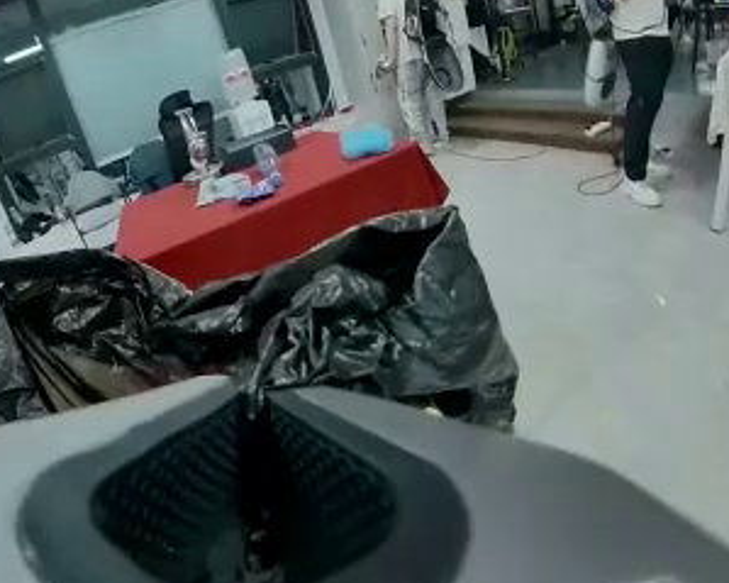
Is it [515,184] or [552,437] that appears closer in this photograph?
[552,437]

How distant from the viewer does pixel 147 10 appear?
7.746 ft

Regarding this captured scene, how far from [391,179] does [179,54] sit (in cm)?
320.5

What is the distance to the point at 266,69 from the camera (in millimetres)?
3317

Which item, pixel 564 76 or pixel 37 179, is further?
pixel 564 76

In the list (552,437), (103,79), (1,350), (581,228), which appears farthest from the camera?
(103,79)

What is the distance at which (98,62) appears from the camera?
2.299 metres

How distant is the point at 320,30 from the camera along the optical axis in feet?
10.768

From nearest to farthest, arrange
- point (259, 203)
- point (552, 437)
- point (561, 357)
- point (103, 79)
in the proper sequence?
point (259, 203) < point (552, 437) < point (561, 357) < point (103, 79)

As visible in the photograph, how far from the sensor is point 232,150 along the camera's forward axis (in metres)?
1.070

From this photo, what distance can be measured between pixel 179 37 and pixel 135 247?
10.629 ft

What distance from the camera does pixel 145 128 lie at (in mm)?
2808

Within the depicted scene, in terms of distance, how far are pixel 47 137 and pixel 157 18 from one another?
63.46 inches

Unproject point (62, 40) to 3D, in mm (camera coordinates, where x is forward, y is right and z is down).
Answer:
(2012, -2620, -2195)

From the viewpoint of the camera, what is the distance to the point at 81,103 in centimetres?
236.2

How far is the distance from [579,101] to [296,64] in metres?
2.861

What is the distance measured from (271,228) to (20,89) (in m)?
3.401

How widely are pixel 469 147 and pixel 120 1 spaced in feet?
11.839

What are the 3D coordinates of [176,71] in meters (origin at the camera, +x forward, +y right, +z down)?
(2.772, -1.728, -2.093)

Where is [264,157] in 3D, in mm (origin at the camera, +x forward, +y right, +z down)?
(964, -272, -376)

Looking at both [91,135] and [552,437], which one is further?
[91,135]

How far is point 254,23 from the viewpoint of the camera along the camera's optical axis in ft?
9.976

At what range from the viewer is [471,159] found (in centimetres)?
305.5
